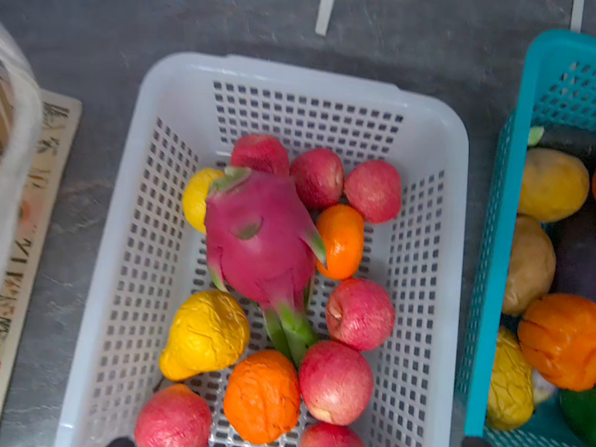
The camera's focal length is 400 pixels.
which is nearer, the spot at pixel (438, 377) or the white basket at pixel (306, 90)
spot at pixel (438, 377)
Say the depth of the spot at pixel (264, 116). Answer in metres. Leave out the unit.
0.369
What's the depth to the spot at pixel (203, 301) in metres? Leave out the unit.
0.330
How far off is the spot at pixel (136, 312) from whoever took this picture in metres? Leave out the unit.
0.329
The spot at pixel (66, 268) vs the spot at pixel (356, 295): is the first one farther from the camera?
yes
